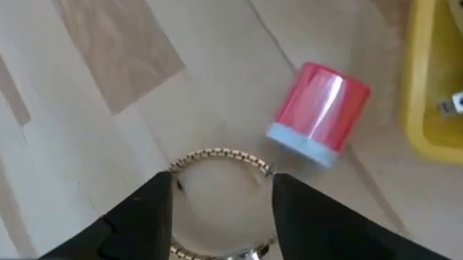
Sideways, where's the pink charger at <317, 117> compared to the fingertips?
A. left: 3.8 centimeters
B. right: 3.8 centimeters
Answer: B
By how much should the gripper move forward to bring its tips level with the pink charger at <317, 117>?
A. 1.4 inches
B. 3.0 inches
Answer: A
